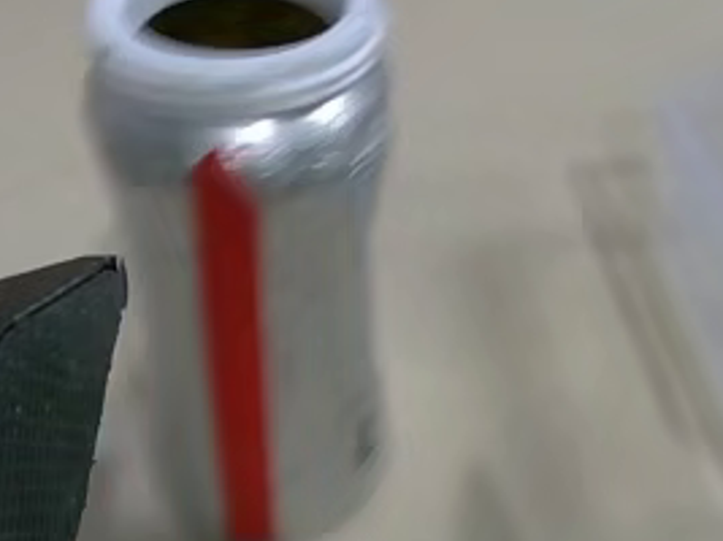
Prompt: If I'm looking through this camera, how far away is point column 472, row 472? I need it in inches.
Response: roughly 9 in

Prompt: If I'm looking through this camera, how far away is point column 266, row 474? I need it in inches.
Response: roughly 8 in

Prompt: If I'm looking through this camera, how far away is point column 307, row 158? I need it in inches.
Response: roughly 6 in

Prompt: If I'm looking through this camera, how far away is point column 166, row 531? I need it in inches.
Response: roughly 9 in

